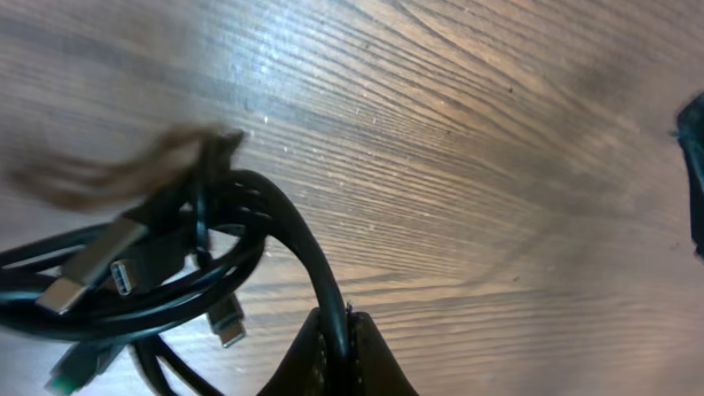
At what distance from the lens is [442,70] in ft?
0.761

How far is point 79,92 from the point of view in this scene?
0.535 ft

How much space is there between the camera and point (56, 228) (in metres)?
0.176

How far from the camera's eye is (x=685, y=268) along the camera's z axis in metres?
0.438

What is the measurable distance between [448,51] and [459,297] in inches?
7.37

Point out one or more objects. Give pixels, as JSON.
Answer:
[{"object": "cables", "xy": [152, 289]}]

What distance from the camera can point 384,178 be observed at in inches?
9.41

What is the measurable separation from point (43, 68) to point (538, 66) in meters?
0.284

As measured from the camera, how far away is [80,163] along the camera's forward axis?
0.171 meters

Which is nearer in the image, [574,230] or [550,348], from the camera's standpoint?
[574,230]

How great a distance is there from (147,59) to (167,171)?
54mm

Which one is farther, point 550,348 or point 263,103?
point 550,348

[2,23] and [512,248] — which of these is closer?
[2,23]

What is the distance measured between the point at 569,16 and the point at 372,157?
0.173 metres

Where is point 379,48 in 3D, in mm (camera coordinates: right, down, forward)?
(16, -85, 212)

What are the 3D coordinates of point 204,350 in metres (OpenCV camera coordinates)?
(-0.090, 0.093, 0.226)

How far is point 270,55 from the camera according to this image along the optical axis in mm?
190

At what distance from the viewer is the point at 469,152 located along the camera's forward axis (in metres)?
0.260
